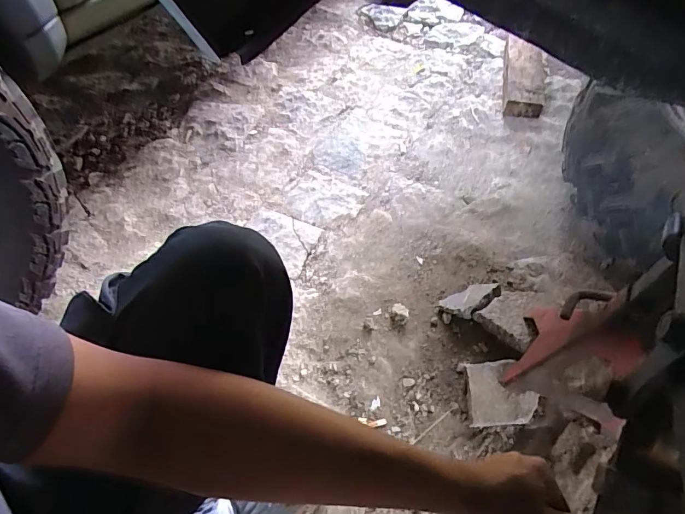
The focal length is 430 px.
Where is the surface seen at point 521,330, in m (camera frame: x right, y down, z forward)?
(0.301, 0.124, 0.732)

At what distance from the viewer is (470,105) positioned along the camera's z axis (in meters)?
1.191

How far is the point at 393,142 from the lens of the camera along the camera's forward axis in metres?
1.109

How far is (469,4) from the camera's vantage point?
0.526 m

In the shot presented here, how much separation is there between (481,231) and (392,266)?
215mm

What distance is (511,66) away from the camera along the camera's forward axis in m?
1.189

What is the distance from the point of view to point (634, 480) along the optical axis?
14.03 inches

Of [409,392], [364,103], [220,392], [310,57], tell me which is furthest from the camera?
[310,57]

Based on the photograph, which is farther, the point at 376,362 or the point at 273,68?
the point at 273,68

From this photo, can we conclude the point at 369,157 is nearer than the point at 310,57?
Yes

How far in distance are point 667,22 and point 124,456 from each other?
1.881 feet

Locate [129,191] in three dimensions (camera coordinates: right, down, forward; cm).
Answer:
(-51.0, -15.8, 104.0)

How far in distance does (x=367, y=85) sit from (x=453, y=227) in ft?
1.914

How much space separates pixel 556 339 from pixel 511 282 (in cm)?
22.8

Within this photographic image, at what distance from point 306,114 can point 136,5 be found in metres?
0.498

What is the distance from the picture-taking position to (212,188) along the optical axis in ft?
3.370

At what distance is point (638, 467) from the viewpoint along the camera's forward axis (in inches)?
14.02

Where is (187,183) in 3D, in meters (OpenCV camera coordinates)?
(-0.372, -0.177, 1.045)

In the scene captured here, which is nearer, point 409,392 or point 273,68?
point 409,392

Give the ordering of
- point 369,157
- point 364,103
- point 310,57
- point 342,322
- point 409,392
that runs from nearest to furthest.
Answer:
point 409,392
point 342,322
point 369,157
point 364,103
point 310,57

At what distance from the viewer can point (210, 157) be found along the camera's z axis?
1106 millimetres

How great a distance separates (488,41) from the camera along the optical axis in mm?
1364

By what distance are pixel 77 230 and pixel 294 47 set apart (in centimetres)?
87.5
